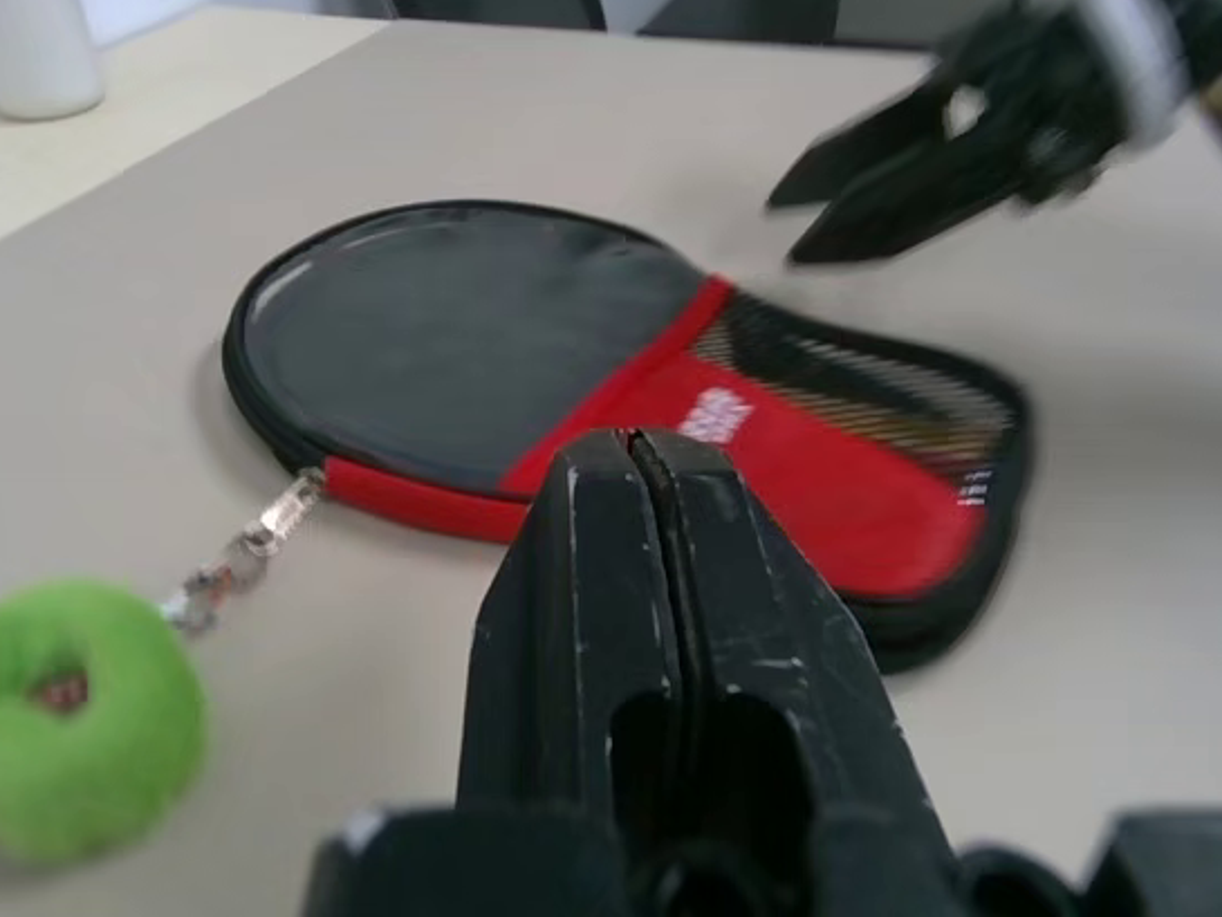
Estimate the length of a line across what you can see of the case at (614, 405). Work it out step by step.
Actual size ≈ 27.8 cm
Edge pixels: (243, 292), (1017, 529)
Apparent size = sqrt((1017 - 243)^2 + (529 - 292)^2) = 809 px
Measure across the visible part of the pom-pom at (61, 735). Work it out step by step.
Actual size ≈ 6.2 cm
Edge pixels: (6, 596), (107, 848)
Apparent size = sqrt((107 - 6)^2 + (848 - 596)^2) = 271 px
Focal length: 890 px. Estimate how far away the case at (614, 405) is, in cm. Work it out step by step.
Depth = focal length * actual size / apparent size = 890 * 27.8 / 809 = 30.6 cm
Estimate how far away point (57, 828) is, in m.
0.177
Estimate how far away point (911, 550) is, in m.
0.234
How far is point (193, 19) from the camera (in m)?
0.818
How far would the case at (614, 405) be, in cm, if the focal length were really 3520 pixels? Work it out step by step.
Depth = focal length * actual size / apparent size = 3520 * 27.8 / 809 = 121.0 cm
